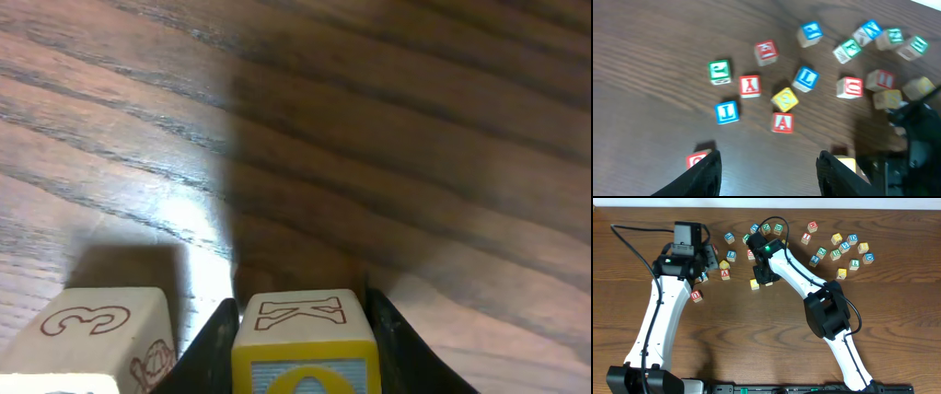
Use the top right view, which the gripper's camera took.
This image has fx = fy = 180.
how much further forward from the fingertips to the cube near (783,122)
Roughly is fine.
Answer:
16 cm
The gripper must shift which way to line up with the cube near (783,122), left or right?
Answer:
right
